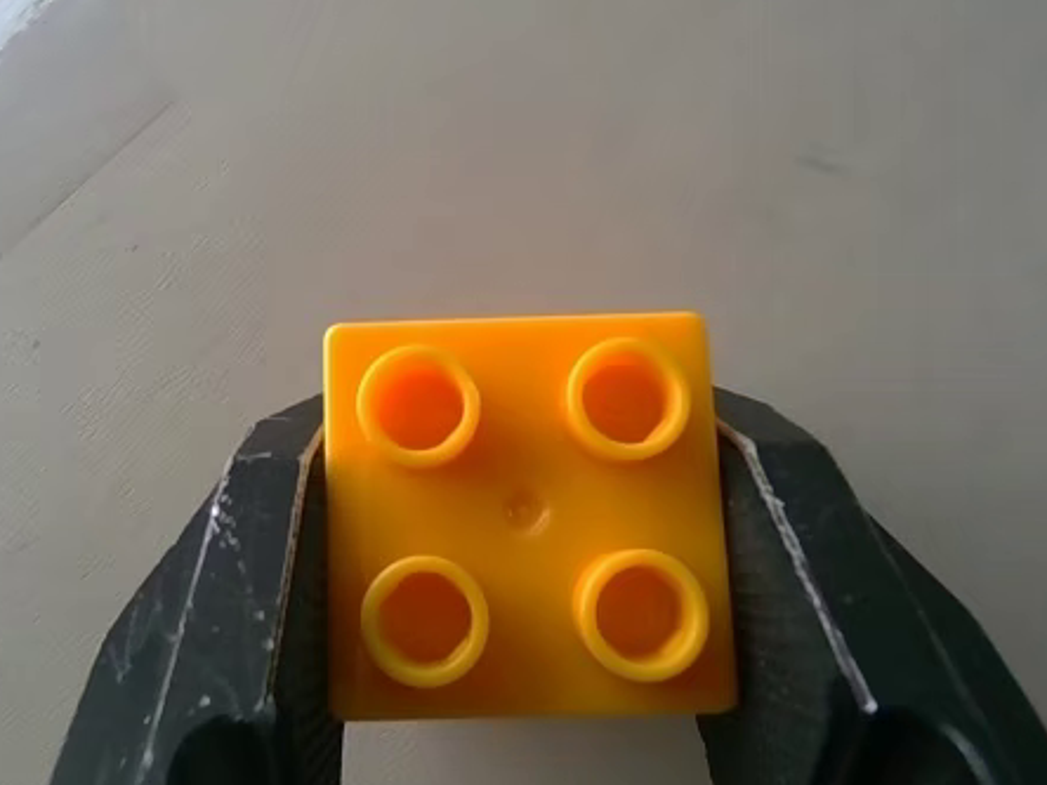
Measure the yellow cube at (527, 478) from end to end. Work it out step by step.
Actual span ≈ 3.3 cm
Edge pixels: (524, 319), (533, 715)
Span in the image = √((533 − 524)² + (715 − 319)²) = 396 px
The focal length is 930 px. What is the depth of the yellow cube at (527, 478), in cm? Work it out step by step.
Distance = focal length × actual span ÷ span in the image = 930 × 3.3 ÷ 396 = 7.8 cm
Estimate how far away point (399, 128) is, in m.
0.128
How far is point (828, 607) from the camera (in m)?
0.063
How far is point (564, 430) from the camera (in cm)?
8.0
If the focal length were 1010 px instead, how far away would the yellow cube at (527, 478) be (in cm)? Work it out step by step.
Distance = focal length × actual span ÷ span in the image = 1010 × 3.3 ÷ 396 = 8.4 cm
